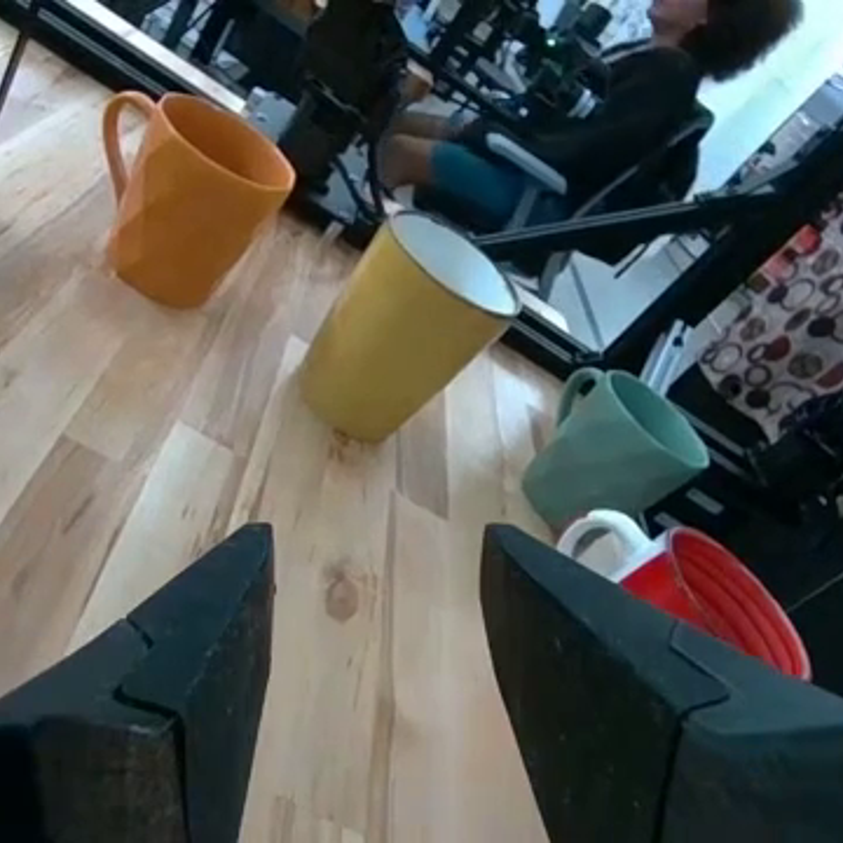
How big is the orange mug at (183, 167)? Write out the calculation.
True size ~ 11.5 cm
Opposite edges: (111, 261), (226, 113)
Size in pixels = sqrt((226 - 111)**2 + (261 - 113)**2) = 187 px
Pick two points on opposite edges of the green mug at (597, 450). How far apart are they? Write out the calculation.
True size ~ 12.4 cm
Opposite edges: (529, 501), (667, 400)
Size in pixels = sqrt((667 - 529)**2 + (501 - 400)**2) = 171 px
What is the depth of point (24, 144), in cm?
50.7
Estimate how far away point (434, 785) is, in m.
0.324
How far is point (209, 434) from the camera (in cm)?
40.4
